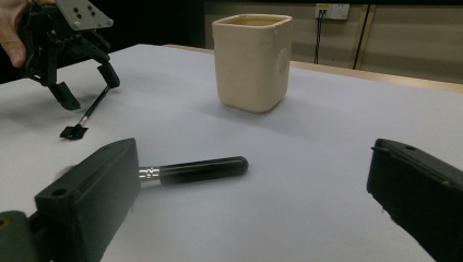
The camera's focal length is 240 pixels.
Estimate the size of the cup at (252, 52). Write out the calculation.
Physical size ≈ 13.5 cm
Opposite edges: (252, 14), (252, 111)
Apparent size = 111 − 14 = 97 px
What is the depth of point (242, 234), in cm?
17.0
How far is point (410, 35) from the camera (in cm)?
118.6
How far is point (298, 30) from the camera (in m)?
1.43
